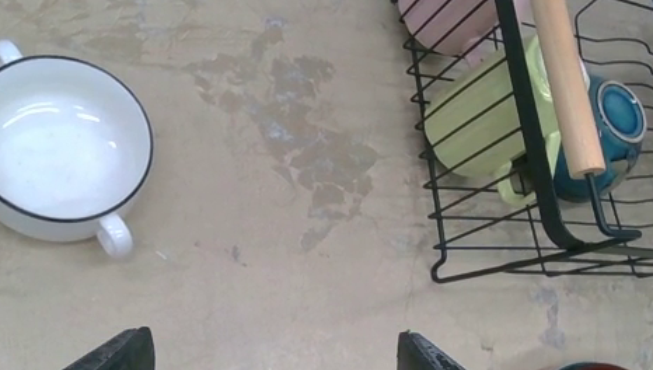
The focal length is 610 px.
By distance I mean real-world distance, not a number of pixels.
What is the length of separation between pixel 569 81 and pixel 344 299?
8.64 inches

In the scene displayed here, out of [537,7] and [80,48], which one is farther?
[80,48]

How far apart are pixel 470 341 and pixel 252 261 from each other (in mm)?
197

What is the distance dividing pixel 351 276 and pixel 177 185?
0.150 m

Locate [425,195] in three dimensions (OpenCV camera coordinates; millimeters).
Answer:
(85, 10, 531)

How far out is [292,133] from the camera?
0.493 meters

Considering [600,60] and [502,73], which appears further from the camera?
[600,60]

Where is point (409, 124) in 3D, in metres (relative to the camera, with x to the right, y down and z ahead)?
(0.074, -0.053, 0.552)

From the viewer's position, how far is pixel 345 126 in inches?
20.44

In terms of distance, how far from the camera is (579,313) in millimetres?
563

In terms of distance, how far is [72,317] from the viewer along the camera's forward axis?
37.0 centimetres

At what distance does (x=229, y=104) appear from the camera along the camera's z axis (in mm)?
476

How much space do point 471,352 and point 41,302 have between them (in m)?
0.332

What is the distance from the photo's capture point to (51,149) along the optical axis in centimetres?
39.3

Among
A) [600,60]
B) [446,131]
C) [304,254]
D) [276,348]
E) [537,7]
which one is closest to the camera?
[537,7]

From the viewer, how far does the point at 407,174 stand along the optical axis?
1.739 ft

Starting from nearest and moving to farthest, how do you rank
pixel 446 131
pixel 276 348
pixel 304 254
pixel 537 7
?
pixel 537 7 → pixel 276 348 → pixel 304 254 → pixel 446 131

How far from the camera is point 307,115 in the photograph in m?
0.505

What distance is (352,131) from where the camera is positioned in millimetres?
521

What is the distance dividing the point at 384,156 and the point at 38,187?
276mm

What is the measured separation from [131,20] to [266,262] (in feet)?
0.694

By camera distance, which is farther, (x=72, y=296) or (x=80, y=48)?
(x=80, y=48)

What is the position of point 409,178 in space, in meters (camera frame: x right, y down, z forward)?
(0.072, -0.004, 0.530)
